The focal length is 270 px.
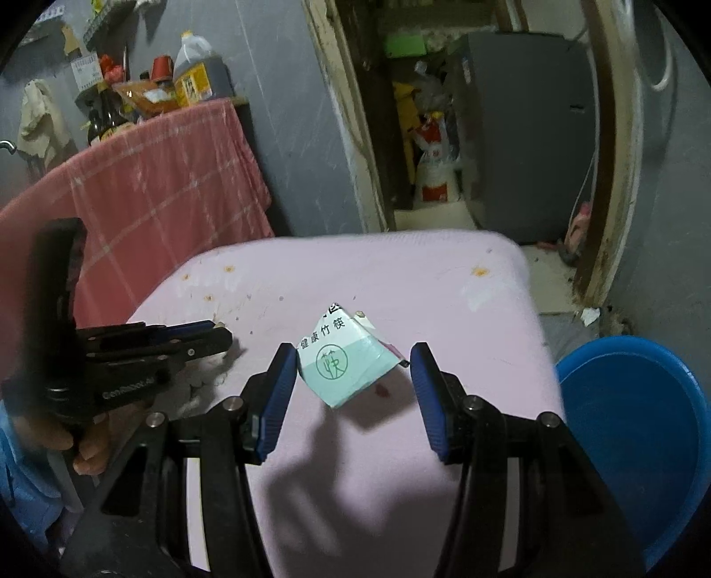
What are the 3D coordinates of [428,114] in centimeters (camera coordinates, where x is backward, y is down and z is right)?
(-126.5, -93.1, 43.5)

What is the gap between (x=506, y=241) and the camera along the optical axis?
240 mm

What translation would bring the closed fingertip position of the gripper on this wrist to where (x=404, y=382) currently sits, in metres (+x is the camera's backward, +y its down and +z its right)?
(-0.019, 0.021, 0.030)

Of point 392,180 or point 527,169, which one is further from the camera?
point 392,180

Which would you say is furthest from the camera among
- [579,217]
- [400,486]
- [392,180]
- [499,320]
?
[392,180]

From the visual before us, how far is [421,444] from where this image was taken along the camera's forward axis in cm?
11.5

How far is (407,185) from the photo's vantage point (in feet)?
4.610

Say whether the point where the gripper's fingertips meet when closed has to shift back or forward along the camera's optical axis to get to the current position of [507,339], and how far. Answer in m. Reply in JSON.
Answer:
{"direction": "forward", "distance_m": 0.019}

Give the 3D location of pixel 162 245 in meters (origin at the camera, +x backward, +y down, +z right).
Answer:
(-0.363, -0.059, -0.303)

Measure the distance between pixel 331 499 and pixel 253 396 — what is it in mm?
76

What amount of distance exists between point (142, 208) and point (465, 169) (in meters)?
1.308

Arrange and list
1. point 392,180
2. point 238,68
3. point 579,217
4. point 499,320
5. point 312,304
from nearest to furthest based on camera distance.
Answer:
point 499,320 < point 312,304 < point 238,68 < point 579,217 < point 392,180

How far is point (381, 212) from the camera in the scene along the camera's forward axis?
66.7cm

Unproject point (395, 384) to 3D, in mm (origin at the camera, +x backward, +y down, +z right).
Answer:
(-148, 59, 26)

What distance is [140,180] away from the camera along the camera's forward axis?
0.304 meters

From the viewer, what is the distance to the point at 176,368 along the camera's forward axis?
0.130 meters

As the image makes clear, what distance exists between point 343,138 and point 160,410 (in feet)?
1.974

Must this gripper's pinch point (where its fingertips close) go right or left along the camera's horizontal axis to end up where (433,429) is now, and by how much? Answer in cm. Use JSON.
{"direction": "right", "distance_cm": 2.5}

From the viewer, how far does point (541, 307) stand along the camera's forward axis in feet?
2.424

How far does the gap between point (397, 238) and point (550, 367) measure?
19.8 cm

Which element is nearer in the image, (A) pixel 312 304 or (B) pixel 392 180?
(A) pixel 312 304

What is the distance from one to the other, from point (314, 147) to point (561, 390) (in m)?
0.650

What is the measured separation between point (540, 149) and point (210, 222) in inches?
40.50

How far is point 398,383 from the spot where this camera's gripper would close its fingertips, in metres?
0.039

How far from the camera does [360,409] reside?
140mm

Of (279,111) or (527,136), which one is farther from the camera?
(527,136)

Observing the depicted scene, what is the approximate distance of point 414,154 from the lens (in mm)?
1373
